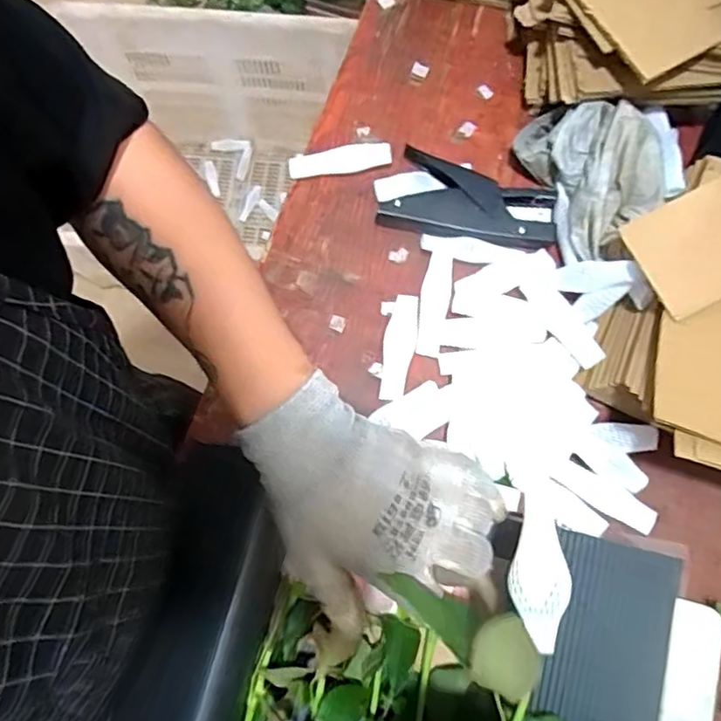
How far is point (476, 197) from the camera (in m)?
0.54
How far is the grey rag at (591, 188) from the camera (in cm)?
52.7
